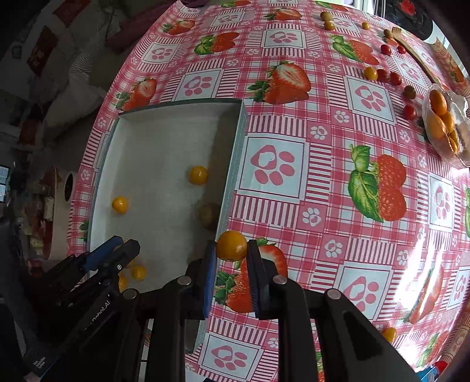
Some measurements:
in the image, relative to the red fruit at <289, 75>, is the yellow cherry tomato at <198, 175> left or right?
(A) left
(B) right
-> A
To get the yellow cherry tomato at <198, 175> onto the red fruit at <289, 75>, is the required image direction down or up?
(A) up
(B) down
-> A
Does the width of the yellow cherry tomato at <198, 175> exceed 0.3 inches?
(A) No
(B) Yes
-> B
